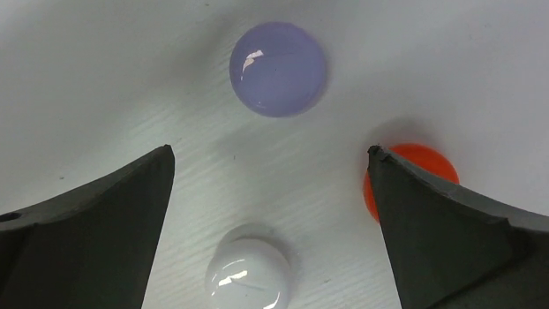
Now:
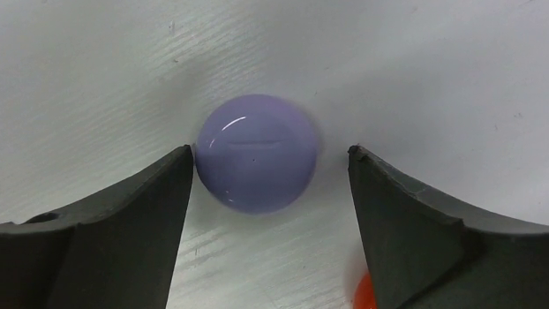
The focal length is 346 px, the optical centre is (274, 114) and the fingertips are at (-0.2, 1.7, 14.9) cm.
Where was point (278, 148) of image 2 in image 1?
[293, 64]
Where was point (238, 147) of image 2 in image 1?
[260, 65]
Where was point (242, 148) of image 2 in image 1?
[265, 62]
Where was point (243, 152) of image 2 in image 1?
[266, 64]
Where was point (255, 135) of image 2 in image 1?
[275, 52]
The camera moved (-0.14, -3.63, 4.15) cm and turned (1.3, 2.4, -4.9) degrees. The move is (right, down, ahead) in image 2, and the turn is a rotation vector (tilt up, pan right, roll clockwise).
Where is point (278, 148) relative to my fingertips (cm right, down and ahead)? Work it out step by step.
In image 1: (293, 64)
Lens distortion: small
Corrected for the turn = (293, 64) rotated by (-1.3, -2.4, 4.9) degrees = (282, 73)
Parallax in y = 73 - 148 = -75 px
Pixels from centre = 73 - 114 = -41 px
Depth = (focal length * move down - pixels from centre * move ahead) / parallax = (346 * (-3.63) - (-41) * 4.15) / (-75) = (-1255.98 - (-170.15)) / (-75) = -1085.83 / (-75) = 14.5 cm
Right of the camera = (x - centre x) * depth / focal length = (278 - 274) * 14.5 / 346 = 0.2 cm
Down from the camera = (y - centre y) * depth / focal length = (148 - 114) * 14.5 / 346 = 1.4 cm
Offset = (right, down, depth) - fingertips = (0.2, 1.4, 14.5) - (-0.2, 1.7, 14.9) = (0.4, -0.3, -0.4) cm
Is that point where the fingertips would close? yes
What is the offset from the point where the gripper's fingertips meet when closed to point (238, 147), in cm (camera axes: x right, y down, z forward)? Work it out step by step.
In image 1: (260, 65)
Lens distortion: small
Corrected for the turn = (260, 65) rotated by (-1.3, -2.4, 4.9) degrees = (249, 71)
Parallax in y = 71 - 147 = -76 px
Pixels from centre = 71 - 114 = -43 px
Depth = (focal length * move down - pixels from centre * move ahead) / parallax = (346 * (-3.63) - (-43) * 4.15) / (-76) = (-1255.98 - (-178.45)) / (-76) = -1077.53 / (-76) = 14.2 cm
Right of the camera = (x - centre x) * depth / focal length = (238 - 274) * 14.2 / 346 = -1.5 cm
Down from the camera = (y - centre y) * depth / focal length = (147 - 114) * 14.2 / 346 = 1.4 cm
Offset = (right, down, depth) - fingertips = (-1.5, 1.4, 14.2) - (-0.2, 1.7, 14.9) = (-1.3, -0.3, -0.7) cm
Is that point where the fingertips would close? yes
